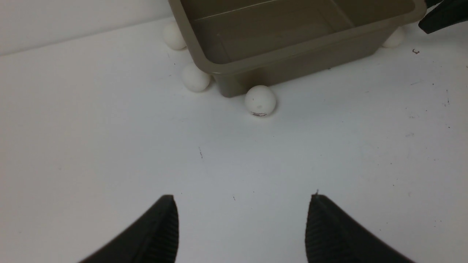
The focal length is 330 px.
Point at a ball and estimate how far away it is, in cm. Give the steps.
Position in the image: (260, 99)
Edge pixels: (244, 101), (276, 101)
Span in the image = 276 - 244 = 32 px
True span ~ 4.0 cm
Depth = focal length * true span / span in the image = 330 * 4.0 / 32 = 41.2 cm
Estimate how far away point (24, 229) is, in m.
0.360
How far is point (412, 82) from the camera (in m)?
0.480
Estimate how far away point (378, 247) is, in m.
0.082
